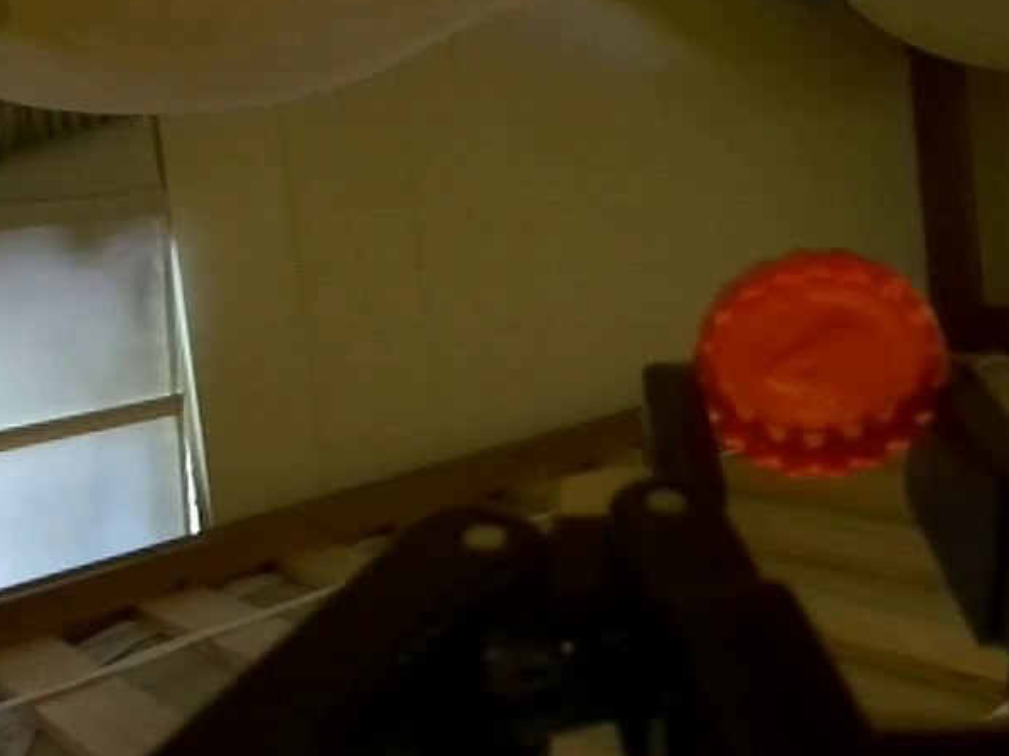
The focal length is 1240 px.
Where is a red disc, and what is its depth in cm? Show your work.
Location: (824, 347)
Opposite edges: (791, 255), (853, 468)
Size in pixels = sqrt((853 - 791)**2 + (468 - 255)**2) = 222 px
Actual size ~ 2.9 cm
Distance = focal length * actual size / size in pixels = 1240 * 2.9 / 222 = 16.2 cm
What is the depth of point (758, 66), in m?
1.931
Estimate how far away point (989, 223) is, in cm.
211.1
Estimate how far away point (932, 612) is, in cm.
100.0
